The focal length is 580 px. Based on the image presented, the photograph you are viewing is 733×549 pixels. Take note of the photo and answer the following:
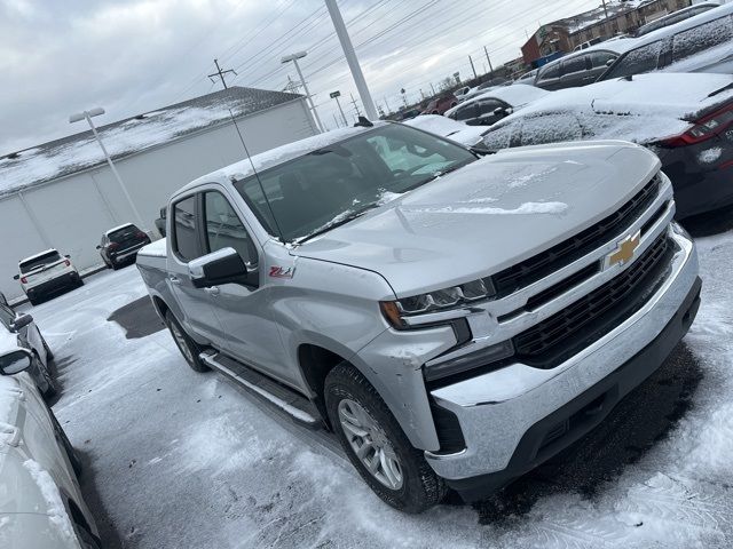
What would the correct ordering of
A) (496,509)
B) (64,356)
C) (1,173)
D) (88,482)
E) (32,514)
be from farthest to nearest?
(1,173)
(64,356)
(88,482)
(496,509)
(32,514)

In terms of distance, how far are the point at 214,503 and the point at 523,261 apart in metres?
2.53

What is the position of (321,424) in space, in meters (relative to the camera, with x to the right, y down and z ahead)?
(-0.25, 0.84, 3.23)

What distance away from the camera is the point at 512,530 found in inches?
100

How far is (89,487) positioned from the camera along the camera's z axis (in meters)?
4.41

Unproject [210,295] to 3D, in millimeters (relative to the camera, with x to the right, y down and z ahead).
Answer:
(-1083, 147, 4023)

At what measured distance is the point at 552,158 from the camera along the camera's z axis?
299cm

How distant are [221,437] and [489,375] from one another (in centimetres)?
286

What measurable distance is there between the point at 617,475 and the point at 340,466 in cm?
153

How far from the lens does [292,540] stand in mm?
2965

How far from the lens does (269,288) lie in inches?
120

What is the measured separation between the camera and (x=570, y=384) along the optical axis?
2.22m

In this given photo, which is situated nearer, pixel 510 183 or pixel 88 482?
pixel 510 183

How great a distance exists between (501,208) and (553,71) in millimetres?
13777

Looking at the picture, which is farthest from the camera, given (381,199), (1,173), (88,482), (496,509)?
(1,173)

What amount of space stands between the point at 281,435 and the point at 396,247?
7.28ft

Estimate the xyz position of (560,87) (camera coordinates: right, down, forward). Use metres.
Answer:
(4.76, -4.59, 14.24)

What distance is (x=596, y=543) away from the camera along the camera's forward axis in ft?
7.59

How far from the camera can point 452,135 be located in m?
9.01

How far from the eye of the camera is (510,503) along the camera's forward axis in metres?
2.72

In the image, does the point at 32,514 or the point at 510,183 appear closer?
the point at 32,514

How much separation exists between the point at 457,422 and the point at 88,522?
206 cm
